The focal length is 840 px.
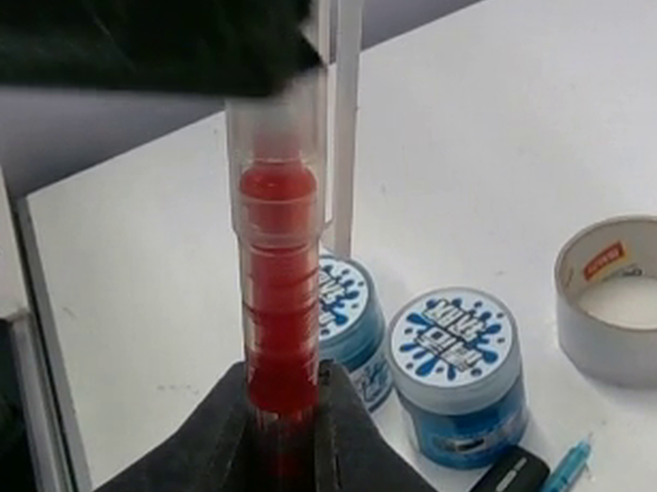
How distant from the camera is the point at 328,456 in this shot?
97 millimetres

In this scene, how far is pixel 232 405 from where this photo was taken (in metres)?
0.12

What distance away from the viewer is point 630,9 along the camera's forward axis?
2.236ft

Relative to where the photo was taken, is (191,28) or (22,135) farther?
(22,135)

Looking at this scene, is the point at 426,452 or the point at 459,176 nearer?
the point at 426,452

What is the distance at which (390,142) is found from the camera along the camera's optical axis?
2.062 ft

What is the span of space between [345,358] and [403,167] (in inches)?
8.54

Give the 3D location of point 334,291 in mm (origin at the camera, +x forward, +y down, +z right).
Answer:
(437, 24, 3)

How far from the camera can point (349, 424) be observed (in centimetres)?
10.9

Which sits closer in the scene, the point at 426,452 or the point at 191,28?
the point at 191,28

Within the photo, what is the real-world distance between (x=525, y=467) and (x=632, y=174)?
0.23 metres

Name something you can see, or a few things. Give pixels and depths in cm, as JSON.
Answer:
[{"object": "red pen", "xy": [281, 259], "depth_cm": 10.0}]

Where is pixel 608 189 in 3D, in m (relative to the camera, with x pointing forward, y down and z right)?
(0.544, -0.036, 0.181)

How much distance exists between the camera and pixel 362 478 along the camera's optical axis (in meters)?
0.09

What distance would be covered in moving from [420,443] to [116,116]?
43.4 cm

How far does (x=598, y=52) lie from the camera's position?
2.135ft

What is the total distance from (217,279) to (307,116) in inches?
18.87

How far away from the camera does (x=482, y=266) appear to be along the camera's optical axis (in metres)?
0.52
